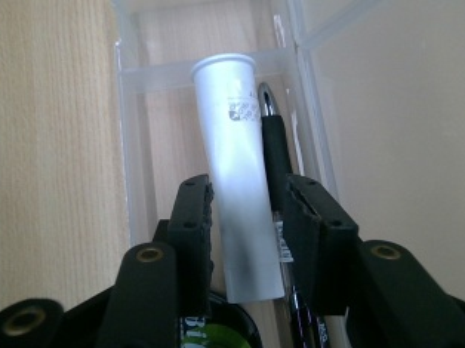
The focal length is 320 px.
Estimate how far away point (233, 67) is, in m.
0.10
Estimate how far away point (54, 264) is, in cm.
13.4
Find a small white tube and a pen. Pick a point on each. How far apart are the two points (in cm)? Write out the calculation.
Small white tube: pixel (224, 77), depth ~ 9.7 cm
Pen: pixel (313, 329), depth ~ 12.0 cm
Gap across the image ~ 9.3 cm
Depth gap = 12.0 - 9.7 = 2.3 cm
Straight-line distance = sqrt(gap across the image**2 + depth gap**2) = sqrt(9.3**2 + 2.3**2) = 9.6 cm
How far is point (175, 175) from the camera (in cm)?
13.9
